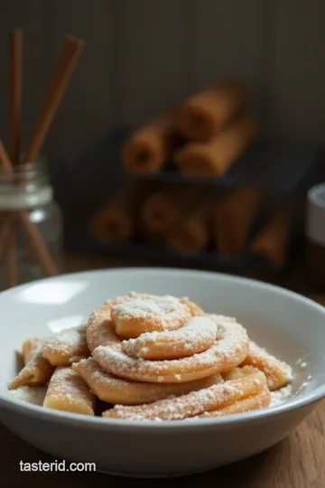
Q: Of the twisted pastry at (194, 400) and the spot at (123, 245), which sits deeper in the scene?
A: The spot at (123, 245)
Q: Depth estimate for the cinnamon stick at (217, 150), please. Roughly is fine.
A: Roughly 111cm
Q: Can you tell me which is farther away, the wooden stick at (13, 145) or the spot at (300, 24)?
A: The spot at (300, 24)
Q: What distance separates the spot at (175, 377) from the camera? Roughly is fine.
A: Roughly 76cm
Q: I'd like the distance from the camera to the spot at (29, 258). Roughly is fine.
A: Roughly 104cm
